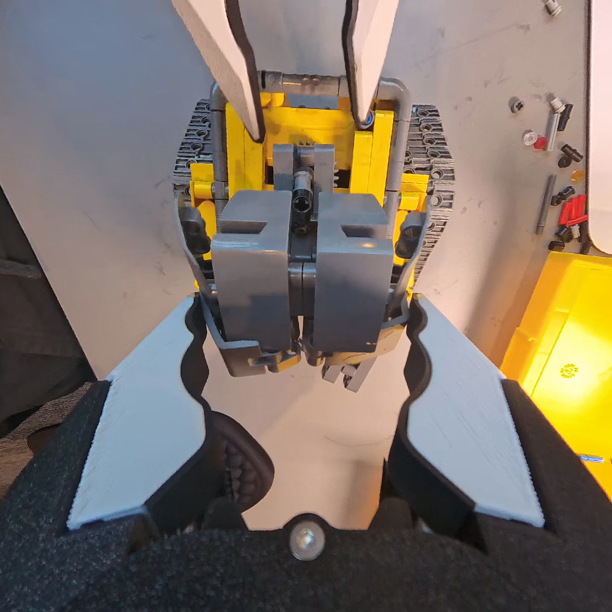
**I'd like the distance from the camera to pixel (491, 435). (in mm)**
roughly 71 mm

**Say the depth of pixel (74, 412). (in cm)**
roughly 7.8 cm

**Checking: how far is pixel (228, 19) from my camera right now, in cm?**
roughly 10.8 cm

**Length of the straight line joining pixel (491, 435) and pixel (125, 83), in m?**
roughly 0.312 m

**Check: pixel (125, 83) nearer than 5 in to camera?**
nope

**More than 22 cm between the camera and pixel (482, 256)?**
yep

